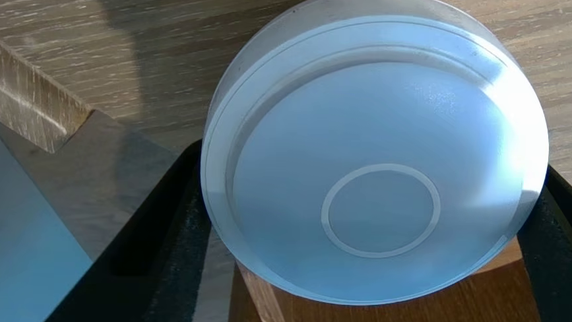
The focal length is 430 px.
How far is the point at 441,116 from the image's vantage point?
8.5 centimetres

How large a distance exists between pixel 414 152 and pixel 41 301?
91.3 cm

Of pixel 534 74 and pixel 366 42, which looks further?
pixel 534 74

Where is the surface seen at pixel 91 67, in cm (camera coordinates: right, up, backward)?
(-6.1, 3.0, -14.2)

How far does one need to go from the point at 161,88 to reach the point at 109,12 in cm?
2.6

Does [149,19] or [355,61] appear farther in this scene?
[149,19]

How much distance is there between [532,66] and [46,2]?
0.155m

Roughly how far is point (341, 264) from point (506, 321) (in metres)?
0.255

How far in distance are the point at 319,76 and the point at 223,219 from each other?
0.136ft

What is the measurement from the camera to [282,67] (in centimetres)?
8.6

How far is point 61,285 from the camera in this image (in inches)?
34.64

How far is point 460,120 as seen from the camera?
0.085m

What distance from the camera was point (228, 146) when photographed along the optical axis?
9.4cm

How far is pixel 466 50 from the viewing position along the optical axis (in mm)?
82

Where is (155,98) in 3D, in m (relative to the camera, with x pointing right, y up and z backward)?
(-0.043, 0.020, -0.146)

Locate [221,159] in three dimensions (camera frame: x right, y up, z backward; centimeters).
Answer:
(-1.4, 0.0, -9.6)

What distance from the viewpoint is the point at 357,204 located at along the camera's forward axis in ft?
0.314

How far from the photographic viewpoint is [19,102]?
5.71 inches

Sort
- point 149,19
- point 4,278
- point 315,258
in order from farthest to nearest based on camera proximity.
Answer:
point 4,278
point 149,19
point 315,258

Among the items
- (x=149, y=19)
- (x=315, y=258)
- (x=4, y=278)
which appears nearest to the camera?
(x=315, y=258)

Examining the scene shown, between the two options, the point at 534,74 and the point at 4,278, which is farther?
the point at 4,278

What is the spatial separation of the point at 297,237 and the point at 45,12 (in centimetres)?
10.3

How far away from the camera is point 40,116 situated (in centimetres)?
14.8
